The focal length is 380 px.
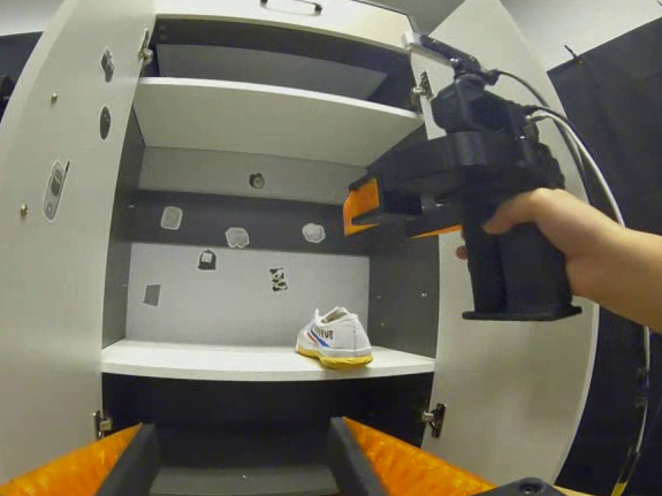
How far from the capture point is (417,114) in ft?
1.960

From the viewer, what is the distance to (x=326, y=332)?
18.97 inches

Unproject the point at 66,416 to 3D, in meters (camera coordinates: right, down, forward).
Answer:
(-0.227, 0.175, 0.234)

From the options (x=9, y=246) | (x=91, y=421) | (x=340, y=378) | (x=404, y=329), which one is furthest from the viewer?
(x=404, y=329)

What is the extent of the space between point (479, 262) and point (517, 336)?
0.211m

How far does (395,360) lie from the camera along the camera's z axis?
1.758 feet

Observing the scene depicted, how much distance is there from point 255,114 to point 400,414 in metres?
0.646

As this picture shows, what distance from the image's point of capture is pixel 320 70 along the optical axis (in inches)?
27.29

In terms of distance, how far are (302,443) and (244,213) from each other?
52.3 cm

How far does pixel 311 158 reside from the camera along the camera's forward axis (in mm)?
805

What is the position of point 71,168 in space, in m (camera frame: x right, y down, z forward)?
(-0.217, -0.082, 0.252)

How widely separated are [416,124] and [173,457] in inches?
29.27

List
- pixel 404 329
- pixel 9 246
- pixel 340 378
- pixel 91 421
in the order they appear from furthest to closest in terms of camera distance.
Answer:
pixel 404 329 > pixel 340 378 > pixel 91 421 > pixel 9 246

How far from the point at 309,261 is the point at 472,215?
0.564m

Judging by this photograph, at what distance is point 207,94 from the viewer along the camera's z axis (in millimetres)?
529

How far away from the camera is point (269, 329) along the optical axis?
73.1 centimetres

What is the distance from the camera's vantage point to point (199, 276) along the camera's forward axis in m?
0.695

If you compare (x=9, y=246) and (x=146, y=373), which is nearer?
(x=9, y=246)

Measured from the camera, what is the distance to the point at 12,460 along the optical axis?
0.125 m

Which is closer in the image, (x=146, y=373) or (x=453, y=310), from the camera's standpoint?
(x=146, y=373)

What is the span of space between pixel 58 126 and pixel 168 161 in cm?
51.5

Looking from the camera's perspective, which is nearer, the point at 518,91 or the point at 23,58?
the point at 518,91

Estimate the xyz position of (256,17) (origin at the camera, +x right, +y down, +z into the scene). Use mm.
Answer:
(-101, -464, 526)
